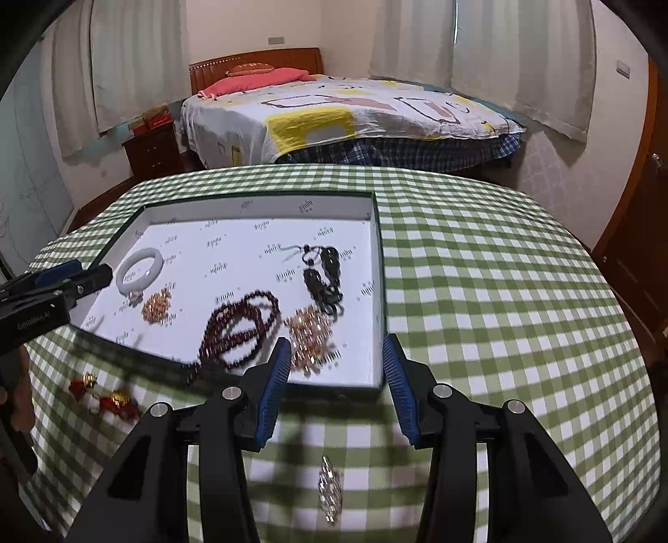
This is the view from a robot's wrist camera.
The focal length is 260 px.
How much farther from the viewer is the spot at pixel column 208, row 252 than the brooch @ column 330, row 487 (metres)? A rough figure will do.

0.14

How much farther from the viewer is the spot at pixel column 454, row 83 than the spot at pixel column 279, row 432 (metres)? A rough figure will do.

1.03

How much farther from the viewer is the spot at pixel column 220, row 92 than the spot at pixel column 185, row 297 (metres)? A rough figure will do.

1.19

